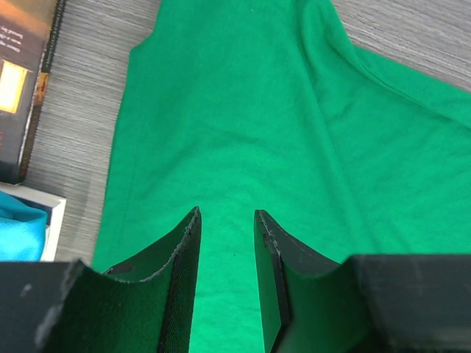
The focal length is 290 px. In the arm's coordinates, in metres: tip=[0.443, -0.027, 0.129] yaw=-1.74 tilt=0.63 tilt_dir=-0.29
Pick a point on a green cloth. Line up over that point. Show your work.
Green cloth: pixel (254, 108)
Going straight down, the gripper lands at: (220, 167)
Offset right in the picture ≈ 0.029 m
Offset up in the picture ≈ 0.051 m
Picture right, in the arm's axes = (cos(yaw), sin(yaw)) = (cos(-1.74), sin(-1.74)) = (-0.168, -0.986)
Picture up, in the arm's axes = (-sin(yaw), cos(yaw)) = (0.986, -0.168)
Move = offset right * picture right + offset up * picture up = 0.029 * (-0.168, -0.986) + 0.051 * (0.986, -0.168) = (0.045, -0.037) m
Goal = tip + move = (0.443, -0.027) + (0.045, -0.037) = (0.488, -0.064) m
Distance to move = sqrt(0.045^2 + (-0.037)^2) = 0.058 m
Lined up before the move (within 0.02 m)? 0.058 >= 0.02, so no
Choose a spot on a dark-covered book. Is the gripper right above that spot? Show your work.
Dark-covered book: pixel (30, 22)
Going straight down, the gripper lands at: (220, 167)
Offset right in the picture ≈ -0.132 m
Offset up in the picture ≈ 0.110 m
Picture right, in the arm's axes = (cos(yaw), sin(yaw)) = (cos(-1.74), sin(-1.74)) = (-0.168, -0.986)
Picture up, in the arm's axes = (-sin(yaw), cos(yaw)) = (0.986, -0.168)
Move = offset right * picture right + offset up * picture up = -0.132 * (-0.168, -0.986) + 0.110 * (0.986, -0.168) = (0.131, 0.112) m
Goal = tip + move = (0.443, -0.027) + (0.131, 0.112) = (0.574, 0.085) m
Distance to move = sqrt(0.131^2 + 0.112^2) = 0.172 m
Lined up (within 0.02 m)? 0.172 >= 0.02, so no
